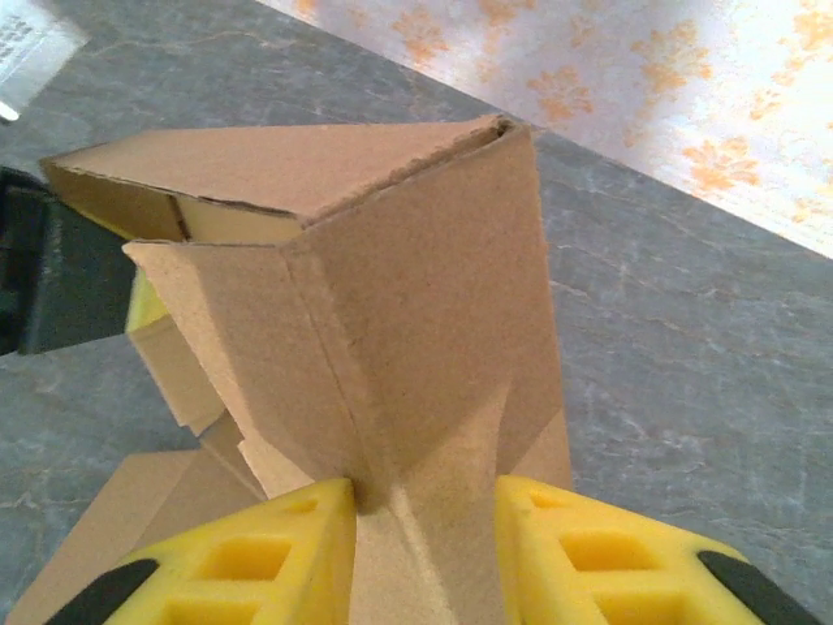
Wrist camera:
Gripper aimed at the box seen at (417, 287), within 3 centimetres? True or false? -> False.
